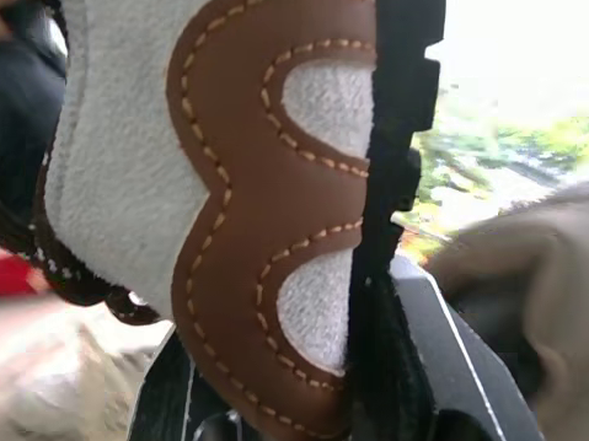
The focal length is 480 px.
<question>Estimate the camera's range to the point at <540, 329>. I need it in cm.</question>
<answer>15.0 cm.</answer>
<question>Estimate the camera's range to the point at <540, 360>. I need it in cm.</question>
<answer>15.4 cm.</answer>
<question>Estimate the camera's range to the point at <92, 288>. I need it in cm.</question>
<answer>7.2 cm.</answer>
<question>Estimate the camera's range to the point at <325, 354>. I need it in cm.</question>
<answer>6.5 cm.</answer>
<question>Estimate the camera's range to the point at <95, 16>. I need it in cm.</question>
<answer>5.7 cm.</answer>
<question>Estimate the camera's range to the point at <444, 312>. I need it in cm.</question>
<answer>7.1 cm.</answer>
